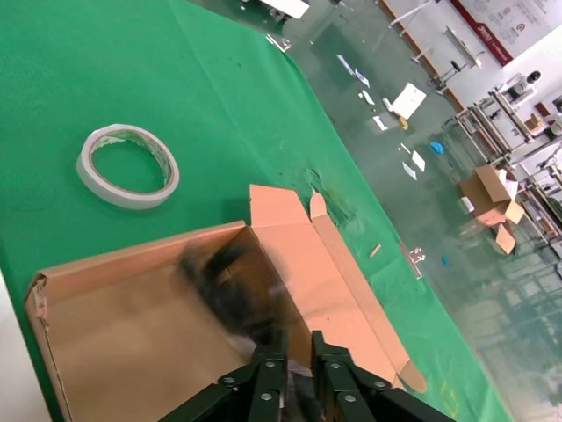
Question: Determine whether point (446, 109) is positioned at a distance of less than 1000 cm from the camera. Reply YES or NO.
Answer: YES.

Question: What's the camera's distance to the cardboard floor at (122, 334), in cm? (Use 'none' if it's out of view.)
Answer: Around 26 cm.

